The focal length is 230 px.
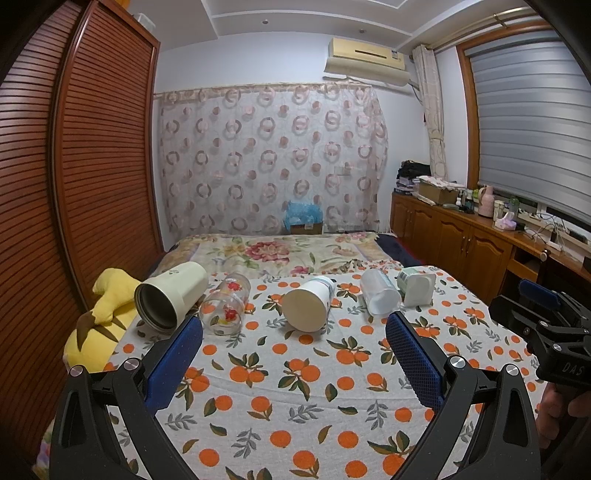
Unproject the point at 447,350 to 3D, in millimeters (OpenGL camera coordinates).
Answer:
(225, -148, -257)

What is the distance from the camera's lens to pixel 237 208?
7.107 ft

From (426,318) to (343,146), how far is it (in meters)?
2.06

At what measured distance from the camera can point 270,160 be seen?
2044 mm

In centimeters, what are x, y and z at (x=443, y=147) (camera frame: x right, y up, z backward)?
(147.2, 102.4, -172.9)

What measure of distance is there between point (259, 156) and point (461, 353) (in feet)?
7.03

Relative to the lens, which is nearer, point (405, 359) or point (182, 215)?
point (405, 359)

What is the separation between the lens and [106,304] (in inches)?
16.29

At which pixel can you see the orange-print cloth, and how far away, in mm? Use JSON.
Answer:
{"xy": [296, 399], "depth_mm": 217}

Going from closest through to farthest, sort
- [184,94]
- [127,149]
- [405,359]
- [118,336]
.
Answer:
[405,359] → [118,336] → [127,149] → [184,94]

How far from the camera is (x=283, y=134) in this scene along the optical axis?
196.3cm

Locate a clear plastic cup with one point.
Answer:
[379, 295]

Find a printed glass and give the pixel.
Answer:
(226, 309)

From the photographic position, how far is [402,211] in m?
2.13

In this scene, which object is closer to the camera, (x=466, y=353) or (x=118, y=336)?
(x=466, y=353)

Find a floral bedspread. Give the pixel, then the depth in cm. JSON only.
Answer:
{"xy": [281, 255], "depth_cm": 128.4}

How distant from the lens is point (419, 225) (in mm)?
1834

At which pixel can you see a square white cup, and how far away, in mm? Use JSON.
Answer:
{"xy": [417, 286], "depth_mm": 363}

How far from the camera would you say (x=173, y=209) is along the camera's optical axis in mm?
2079

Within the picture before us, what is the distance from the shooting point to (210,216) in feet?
7.07

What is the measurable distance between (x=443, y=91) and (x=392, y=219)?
5.181 feet

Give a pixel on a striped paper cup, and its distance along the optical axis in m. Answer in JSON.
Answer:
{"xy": [308, 302], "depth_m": 0.311}

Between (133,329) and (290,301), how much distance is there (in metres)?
0.28
